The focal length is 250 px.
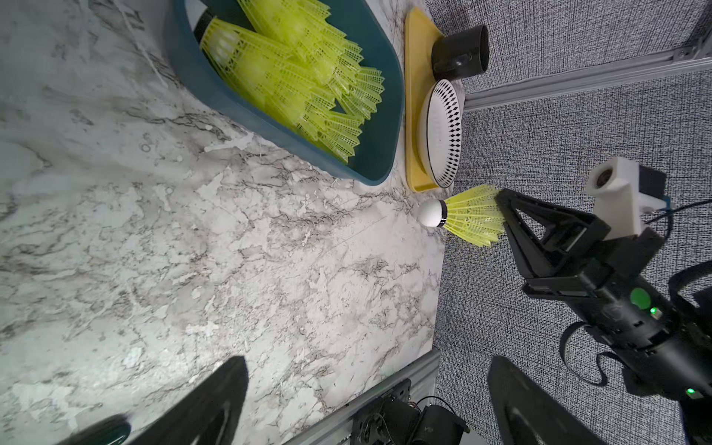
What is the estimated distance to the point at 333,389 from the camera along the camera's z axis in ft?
1.201

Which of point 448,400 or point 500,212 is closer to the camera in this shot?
point 500,212

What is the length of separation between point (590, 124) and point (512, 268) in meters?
0.384

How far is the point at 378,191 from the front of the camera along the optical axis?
413 mm

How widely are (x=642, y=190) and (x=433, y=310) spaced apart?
51.2cm

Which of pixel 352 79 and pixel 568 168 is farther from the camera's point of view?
pixel 568 168

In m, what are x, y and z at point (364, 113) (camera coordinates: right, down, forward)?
(0.003, -0.130, 0.304)

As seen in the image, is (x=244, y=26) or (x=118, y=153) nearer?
(x=118, y=153)

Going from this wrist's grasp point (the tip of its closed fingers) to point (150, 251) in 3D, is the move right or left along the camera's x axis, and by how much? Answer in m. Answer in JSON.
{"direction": "left", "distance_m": 0.159}

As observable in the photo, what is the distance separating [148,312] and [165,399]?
72 mm

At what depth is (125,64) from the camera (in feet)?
0.545

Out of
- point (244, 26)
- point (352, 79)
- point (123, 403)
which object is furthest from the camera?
point (352, 79)

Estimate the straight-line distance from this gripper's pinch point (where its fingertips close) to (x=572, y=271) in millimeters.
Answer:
187

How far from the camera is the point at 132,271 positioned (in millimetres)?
178

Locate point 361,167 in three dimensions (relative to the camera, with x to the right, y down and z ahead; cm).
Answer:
(-0.1, -7.4, 33.5)

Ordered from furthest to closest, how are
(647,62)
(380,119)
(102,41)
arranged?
(647,62) → (380,119) → (102,41)

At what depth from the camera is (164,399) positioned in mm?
200

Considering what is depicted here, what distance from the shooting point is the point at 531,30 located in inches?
21.77

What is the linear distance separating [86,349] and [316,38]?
281 mm

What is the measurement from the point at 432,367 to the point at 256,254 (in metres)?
0.628

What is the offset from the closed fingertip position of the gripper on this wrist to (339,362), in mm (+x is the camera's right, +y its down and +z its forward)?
(-35, 140, 277)

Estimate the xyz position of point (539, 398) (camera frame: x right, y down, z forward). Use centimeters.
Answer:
(5.0, 4.6, 7.0)

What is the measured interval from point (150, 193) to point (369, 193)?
0.272m

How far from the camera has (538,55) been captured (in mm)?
606

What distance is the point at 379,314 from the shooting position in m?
0.452

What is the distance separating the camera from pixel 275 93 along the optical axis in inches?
8.14

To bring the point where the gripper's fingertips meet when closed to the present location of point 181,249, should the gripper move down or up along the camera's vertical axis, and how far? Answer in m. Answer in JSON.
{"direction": "up", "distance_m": 0.033}
